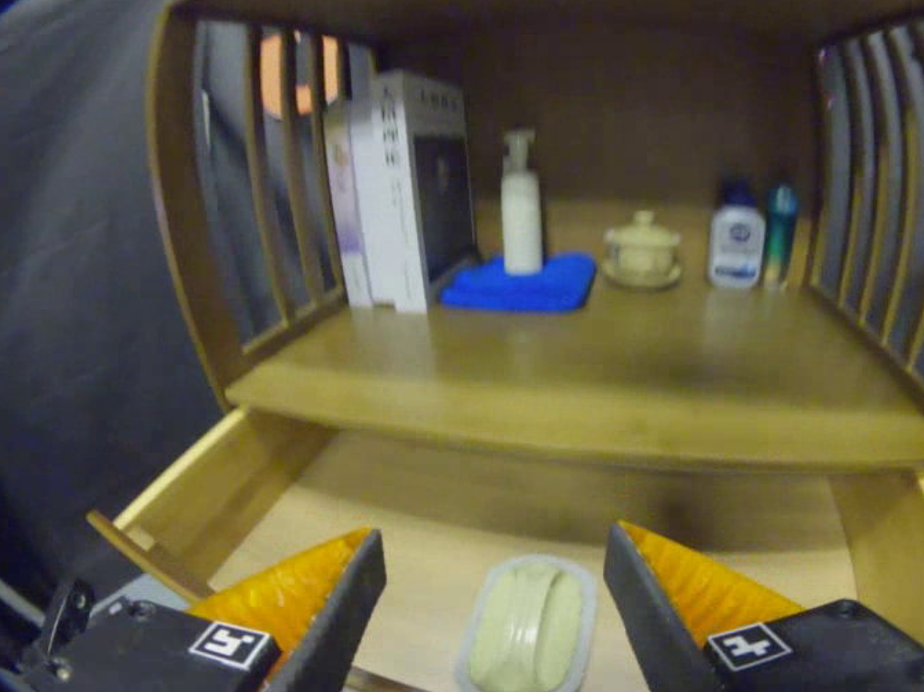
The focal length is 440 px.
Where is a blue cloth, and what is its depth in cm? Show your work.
Location: (551, 289)
Endpoints: (446, 288), (592, 281)
Apparent size = √((592 - 446)² + (288 - 281)²) = 146 px
Actual size ≈ 14.7 cm
Depth = focal length · actual size / apparent size = 440 · 14.7 / 146 = 44.3 cm
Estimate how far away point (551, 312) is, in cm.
40.8
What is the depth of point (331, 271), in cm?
44.1
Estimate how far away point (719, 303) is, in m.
0.416
